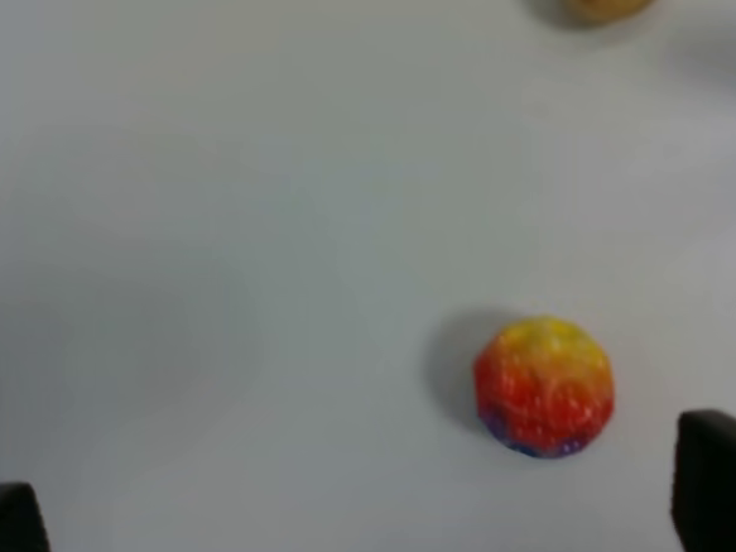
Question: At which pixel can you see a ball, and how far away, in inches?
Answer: [546, 387], 14.1 inches

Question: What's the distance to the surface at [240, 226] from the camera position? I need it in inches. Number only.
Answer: 17.9

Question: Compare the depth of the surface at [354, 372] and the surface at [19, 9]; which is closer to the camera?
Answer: surface at [354, 372]

